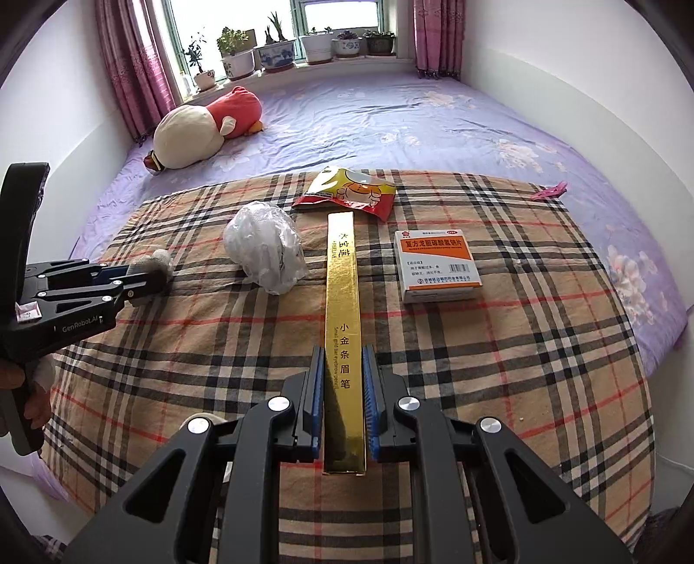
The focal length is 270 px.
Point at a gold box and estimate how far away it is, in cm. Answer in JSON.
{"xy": [343, 304], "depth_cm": 13.2}
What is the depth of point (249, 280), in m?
0.186
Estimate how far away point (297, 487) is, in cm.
10.1
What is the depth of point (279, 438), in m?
0.064
